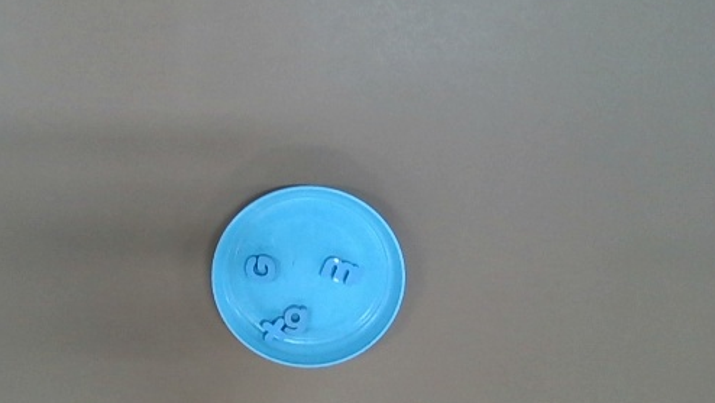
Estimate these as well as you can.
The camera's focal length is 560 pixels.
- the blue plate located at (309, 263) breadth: 197 mm
